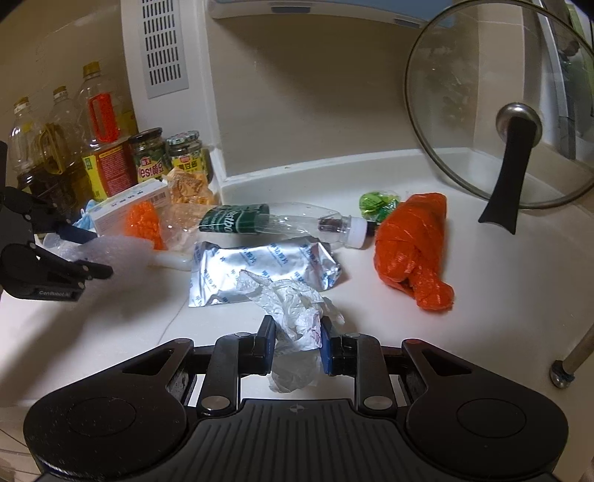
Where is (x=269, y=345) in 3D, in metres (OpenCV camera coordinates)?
(-0.009, 0.033, 0.097)

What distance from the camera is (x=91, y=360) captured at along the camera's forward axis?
0.617 feet

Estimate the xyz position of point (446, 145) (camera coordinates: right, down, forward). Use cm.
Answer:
(26.5, -19.2, 40.6)

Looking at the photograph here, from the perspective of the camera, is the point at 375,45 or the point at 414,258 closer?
the point at 414,258

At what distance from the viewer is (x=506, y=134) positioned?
0.765 ft

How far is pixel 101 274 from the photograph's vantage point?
0.23 metres

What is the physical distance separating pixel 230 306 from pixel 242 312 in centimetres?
1.4

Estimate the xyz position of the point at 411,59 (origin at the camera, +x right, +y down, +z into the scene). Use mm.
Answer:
(152, -254, 268)

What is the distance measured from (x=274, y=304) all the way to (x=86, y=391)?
0.10m

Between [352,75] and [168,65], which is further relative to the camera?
[168,65]

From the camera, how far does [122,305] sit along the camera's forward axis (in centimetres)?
24.3

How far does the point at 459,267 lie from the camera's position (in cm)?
25.3

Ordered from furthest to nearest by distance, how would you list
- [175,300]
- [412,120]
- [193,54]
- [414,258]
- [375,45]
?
[193,54], [412,120], [375,45], [175,300], [414,258]

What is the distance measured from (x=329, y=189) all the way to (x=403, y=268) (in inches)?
7.95

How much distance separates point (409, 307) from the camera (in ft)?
0.72

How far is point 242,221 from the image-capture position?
0.25 meters

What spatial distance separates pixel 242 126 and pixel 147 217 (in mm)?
157

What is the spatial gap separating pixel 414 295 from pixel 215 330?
0.532ft

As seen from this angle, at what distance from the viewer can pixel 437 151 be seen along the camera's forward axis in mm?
394

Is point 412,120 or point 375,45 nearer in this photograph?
point 375,45

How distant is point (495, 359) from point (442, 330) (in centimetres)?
5.3

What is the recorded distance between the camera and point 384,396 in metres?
0.06

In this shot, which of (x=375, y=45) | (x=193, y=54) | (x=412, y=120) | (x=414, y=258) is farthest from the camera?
(x=193, y=54)
